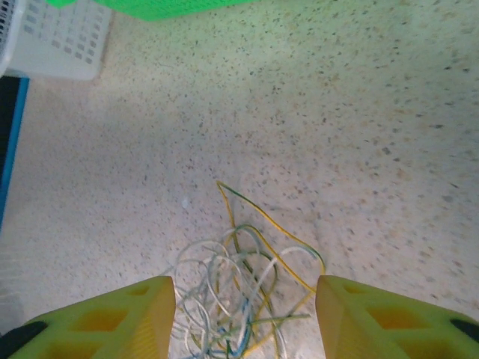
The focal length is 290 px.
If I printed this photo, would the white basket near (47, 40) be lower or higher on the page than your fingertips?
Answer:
higher
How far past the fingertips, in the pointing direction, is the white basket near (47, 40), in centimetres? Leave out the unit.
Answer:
27.0
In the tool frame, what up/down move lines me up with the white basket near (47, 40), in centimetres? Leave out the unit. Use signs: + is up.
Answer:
7.1
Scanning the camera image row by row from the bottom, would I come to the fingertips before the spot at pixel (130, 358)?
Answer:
no
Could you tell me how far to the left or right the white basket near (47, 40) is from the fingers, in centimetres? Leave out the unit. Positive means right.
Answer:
-20.5
